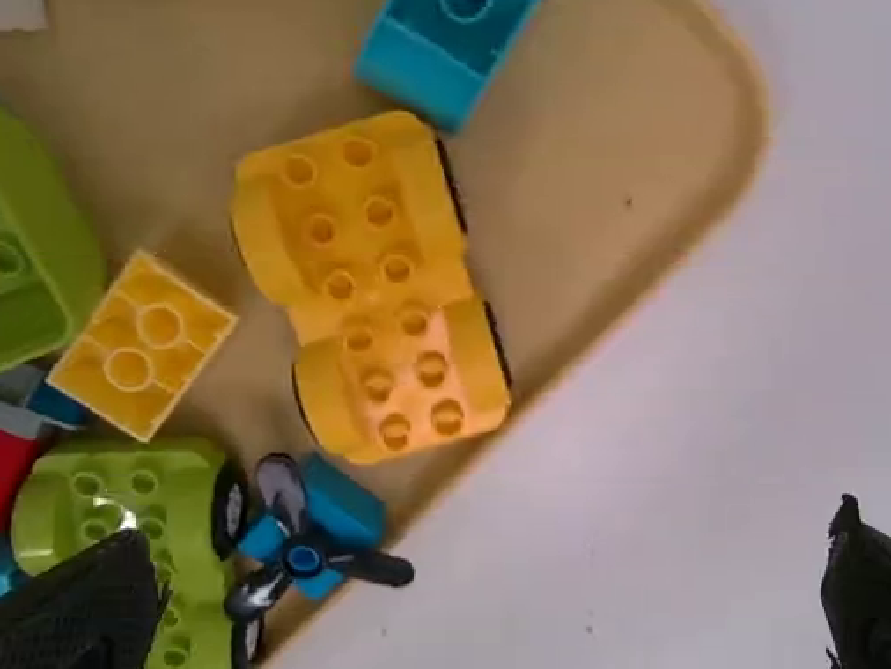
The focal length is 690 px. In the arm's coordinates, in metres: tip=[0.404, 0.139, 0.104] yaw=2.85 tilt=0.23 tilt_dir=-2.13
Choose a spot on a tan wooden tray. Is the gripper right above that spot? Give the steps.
Tan wooden tray: at (754, 117)
Spot straight below the gripper: (469, 351)
Error right in the picture ≈ 0.086 m
Error up in the picture ≈ 0.064 m
Picture right, in the arm's axes = (cos(yaw), sin(yaw)) = (cos(2.85), sin(2.85)) = (-0.958, 0.287)
Picture up, in the arm's axes = (-sin(yaw), cos(yaw)) = (-0.287, -0.958)
Move = error right × picture right + error up × picture up = 0.086 × (-0.958, 0.287) + 0.064 × (-0.287, -0.958) = (-0.101, -0.037) m
Goal = tip + move = (0.404, 0.139) + (-0.101, -0.037) = (0.303, 0.102) m
Distance to move = √((-0.101)² + (-0.037)²) = 0.108 m
Lined up (within 0.02 m)? 0.108 ≥ 0.02, so no
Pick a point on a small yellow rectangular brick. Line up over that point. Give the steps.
Small yellow rectangular brick: at (145, 349)
Spot straight below the gripper: (469, 351)
Error right in the picture ≈ -0.090 m
Error up in the picture ≈ 0.001 m
Picture right, in the arm's axes = (cos(yaw), sin(yaw)) = (cos(2.85), sin(2.85)) = (-0.958, 0.287)
Picture up, in the arm's axes = (-sin(yaw), cos(yaw)) = (-0.287, -0.958)
Move = error right × picture right + error up × picture up = -0.090 × (-0.958, 0.287) + 0.001 × (-0.287, -0.958) = (0.086, -0.027) m
Goal = tip + move = (0.404, 0.139) + (0.086, -0.027) = (0.490, 0.112) m
Distance to move = √(0.086² + (-0.027)²) = 0.090 m
Lined up before the move (within 0.02 m)? 0.090 ≥ 0.02, so no
